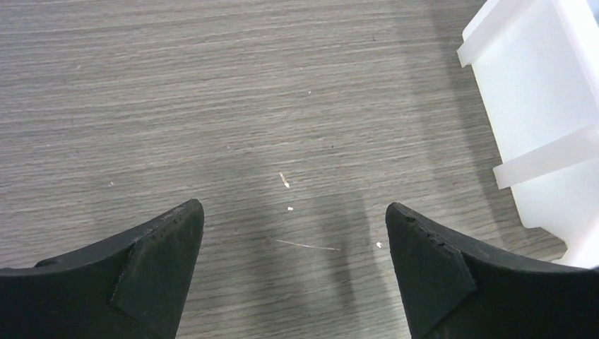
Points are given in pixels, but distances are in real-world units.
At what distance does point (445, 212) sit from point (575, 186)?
0.06 metres

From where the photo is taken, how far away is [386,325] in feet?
0.54

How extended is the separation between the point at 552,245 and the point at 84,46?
32.7cm

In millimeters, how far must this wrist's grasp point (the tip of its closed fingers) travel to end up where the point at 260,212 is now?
36

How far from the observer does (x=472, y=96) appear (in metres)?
0.21

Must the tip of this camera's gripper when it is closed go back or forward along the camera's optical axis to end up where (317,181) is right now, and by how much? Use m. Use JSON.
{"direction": "forward", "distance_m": 0.037}

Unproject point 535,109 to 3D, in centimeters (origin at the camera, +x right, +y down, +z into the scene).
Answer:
(13.1, -3.4, 16.7)

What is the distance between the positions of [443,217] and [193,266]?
0.475ft

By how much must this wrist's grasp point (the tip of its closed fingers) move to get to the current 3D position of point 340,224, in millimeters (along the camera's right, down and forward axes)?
(26, 14, 30)

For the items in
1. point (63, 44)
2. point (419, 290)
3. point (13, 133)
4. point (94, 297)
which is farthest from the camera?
point (63, 44)

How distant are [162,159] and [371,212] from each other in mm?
130

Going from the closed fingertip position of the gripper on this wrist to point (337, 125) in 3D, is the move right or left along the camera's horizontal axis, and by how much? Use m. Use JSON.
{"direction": "right", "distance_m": 0.027}

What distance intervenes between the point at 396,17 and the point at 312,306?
212 mm

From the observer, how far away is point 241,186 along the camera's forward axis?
0.600 feet

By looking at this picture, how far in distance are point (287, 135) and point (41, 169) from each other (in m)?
0.15

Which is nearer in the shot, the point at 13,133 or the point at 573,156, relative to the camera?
the point at 573,156

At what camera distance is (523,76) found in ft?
0.57

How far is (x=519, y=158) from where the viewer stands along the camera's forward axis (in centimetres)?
17.4

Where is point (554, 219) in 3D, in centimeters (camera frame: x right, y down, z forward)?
(13.3, 2.5, 15.7)

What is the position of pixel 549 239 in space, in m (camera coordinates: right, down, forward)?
(0.154, 0.042, 0.186)

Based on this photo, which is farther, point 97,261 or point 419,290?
point 419,290

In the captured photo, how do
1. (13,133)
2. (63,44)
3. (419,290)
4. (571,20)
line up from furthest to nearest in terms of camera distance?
(63,44) > (13,133) > (571,20) > (419,290)

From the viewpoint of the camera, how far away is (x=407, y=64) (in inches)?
8.58

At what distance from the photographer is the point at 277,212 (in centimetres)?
17.9

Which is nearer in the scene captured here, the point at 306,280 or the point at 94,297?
the point at 94,297

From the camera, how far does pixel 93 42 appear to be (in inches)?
8.10

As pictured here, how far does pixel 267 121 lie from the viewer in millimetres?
197
